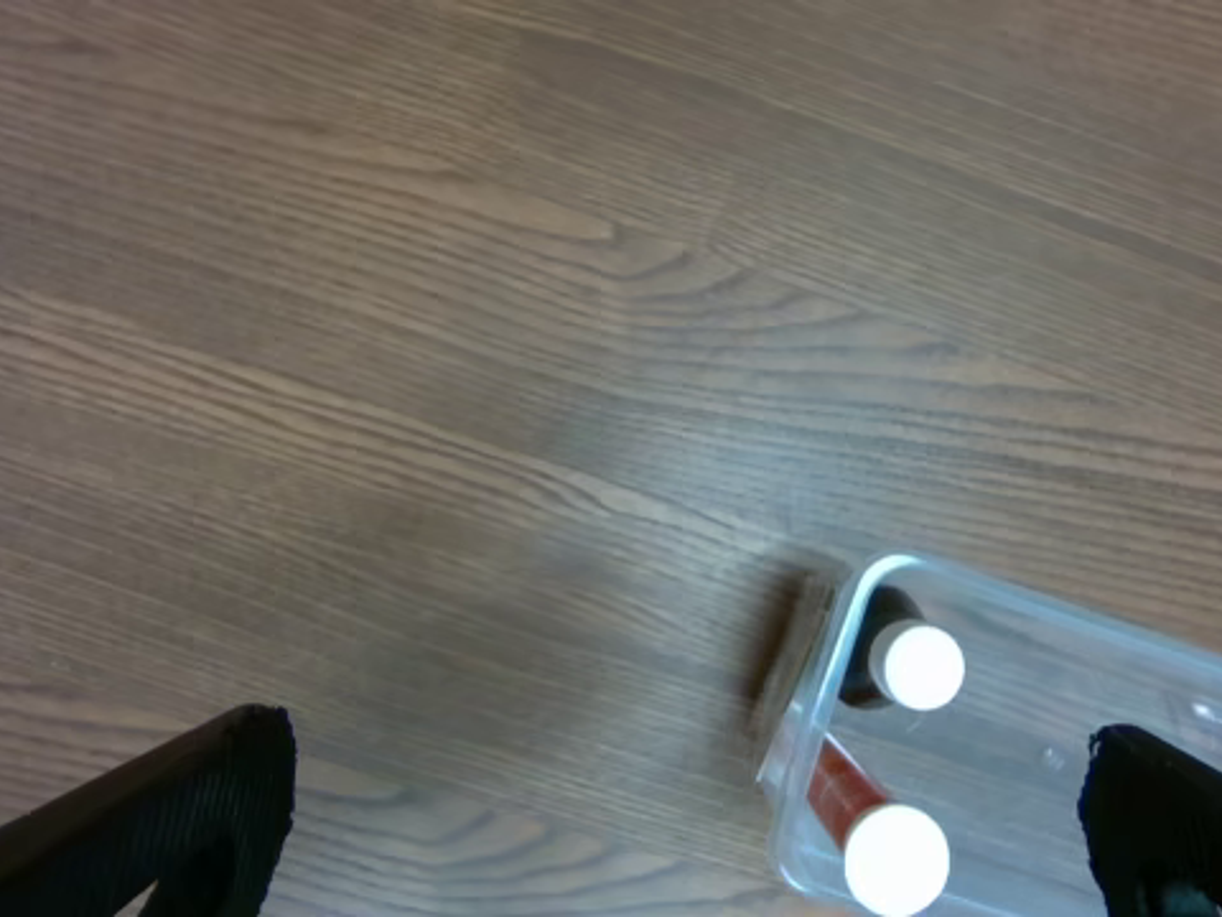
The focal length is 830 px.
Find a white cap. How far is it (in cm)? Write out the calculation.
Pixel: (894, 857)
Edge pixels: (843, 859), (948, 859)
Apparent size = 948 - 843 = 105 px
True size ≈ 3.4 cm
Distance from the camera = focal length * true size / apparent size = 830 * 3.4 / 105 = 26.9 cm
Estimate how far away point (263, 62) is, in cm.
39.7
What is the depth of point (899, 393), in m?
0.423
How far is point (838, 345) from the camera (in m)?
0.421
